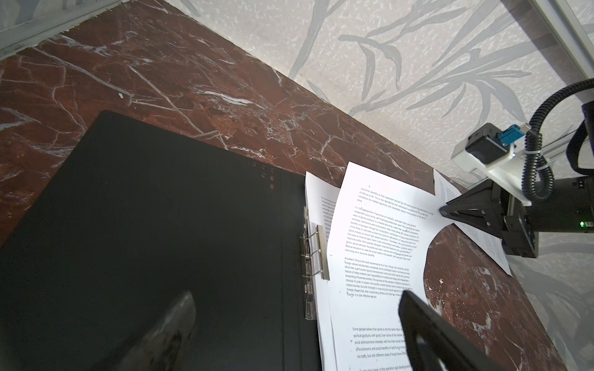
Query: Nearer to camera: the point at (158, 294), or the point at (201, 19)?
Result: The point at (158, 294) is in front.
Query: From where the camera is, is the point at (89, 350) the more distant one compared to the point at (56, 84)?
Result: no
Query: What's the distance from my viewpoint to the point at (337, 208) in inches? Round it.
Result: 12 inches.
Query: What's the z-distance of the point at (102, 111) from the camera in inches? Round it.
Result: I'd say 10 inches.
Query: i need the depth for the point at (407, 22)
Give it in inches. Round it.
Result: About 19 inches from the camera.
Query: How far are the point at (102, 111) and the point at (89, 350) from each other in inches? Round it.
Result: Roughly 9 inches.
